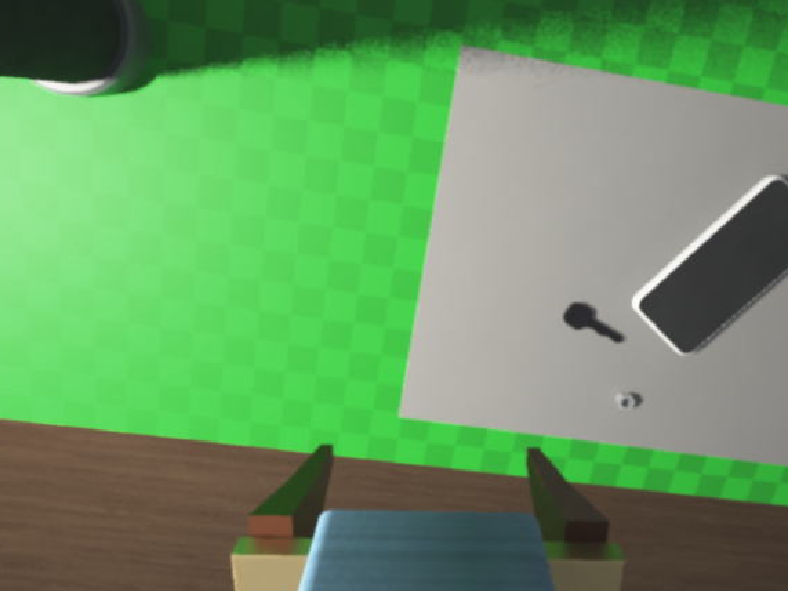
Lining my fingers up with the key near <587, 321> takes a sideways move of 12.4 cm right.
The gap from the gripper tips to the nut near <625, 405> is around 31.6 cm.
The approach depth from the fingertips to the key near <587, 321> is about 23.7 cm.
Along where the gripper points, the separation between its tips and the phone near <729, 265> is 23.8 cm.
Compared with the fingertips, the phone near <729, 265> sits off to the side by 23.1 cm right.
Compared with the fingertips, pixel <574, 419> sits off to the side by 12.2 cm right.
